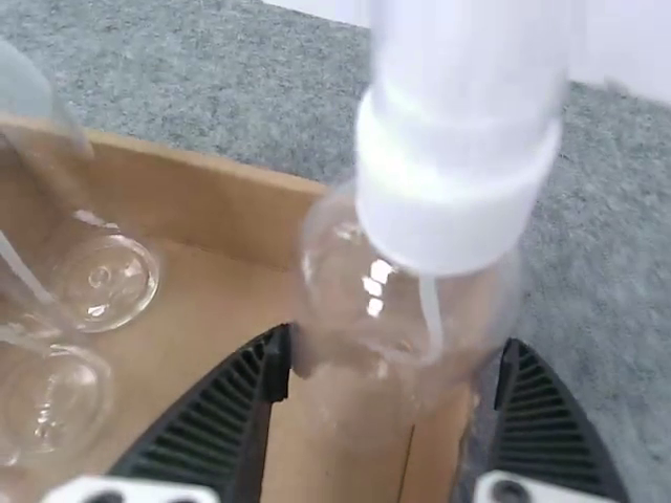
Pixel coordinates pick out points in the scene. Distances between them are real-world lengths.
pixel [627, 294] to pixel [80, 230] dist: 20.6 cm
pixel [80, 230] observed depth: 17.8 cm
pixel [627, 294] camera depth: 17.7 cm
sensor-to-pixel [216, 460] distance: 8.4 cm
